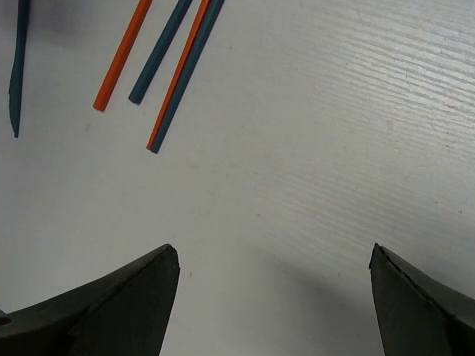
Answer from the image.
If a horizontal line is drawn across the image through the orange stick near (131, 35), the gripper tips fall below it.
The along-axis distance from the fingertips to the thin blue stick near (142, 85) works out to 0.164 m.
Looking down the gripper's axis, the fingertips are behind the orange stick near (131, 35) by 0.194 m.
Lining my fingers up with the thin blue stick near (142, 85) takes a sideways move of 0.101 m left.
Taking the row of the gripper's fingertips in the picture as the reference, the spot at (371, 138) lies above it.
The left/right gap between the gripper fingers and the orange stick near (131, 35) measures 0.110 m left.
